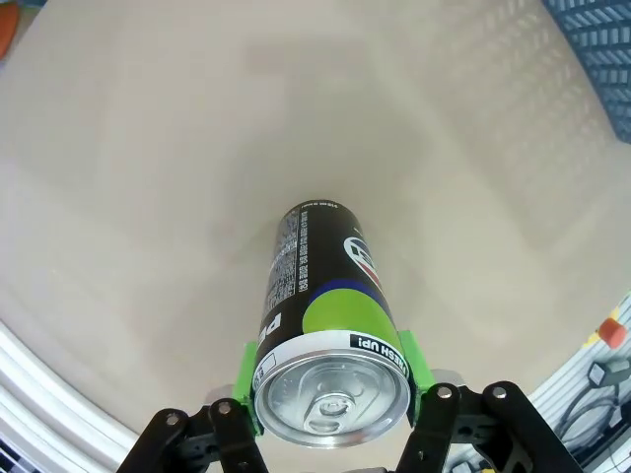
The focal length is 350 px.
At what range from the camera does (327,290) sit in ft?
0.432

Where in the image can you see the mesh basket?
(596, 40)

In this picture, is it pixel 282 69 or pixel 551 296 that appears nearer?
pixel 282 69

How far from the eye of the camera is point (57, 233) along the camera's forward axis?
0.764 ft

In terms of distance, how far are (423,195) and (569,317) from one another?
0.692 ft

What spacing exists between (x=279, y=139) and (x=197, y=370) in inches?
7.93

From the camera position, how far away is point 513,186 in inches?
9.63

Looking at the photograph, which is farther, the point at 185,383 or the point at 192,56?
the point at 185,383

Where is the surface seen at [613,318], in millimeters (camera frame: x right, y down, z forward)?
(416, 91, 383)

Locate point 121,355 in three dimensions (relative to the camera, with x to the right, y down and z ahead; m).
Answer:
(-0.180, 0.089, 0.276)

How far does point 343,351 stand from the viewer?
106mm

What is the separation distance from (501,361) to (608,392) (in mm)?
536

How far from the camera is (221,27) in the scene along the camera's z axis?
194 mm

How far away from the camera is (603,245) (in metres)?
0.269

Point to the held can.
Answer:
(329, 330)

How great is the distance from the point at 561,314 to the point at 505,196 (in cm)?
14.6

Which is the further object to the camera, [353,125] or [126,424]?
[126,424]

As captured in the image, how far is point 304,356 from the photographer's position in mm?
106

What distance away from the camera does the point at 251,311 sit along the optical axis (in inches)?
10.52
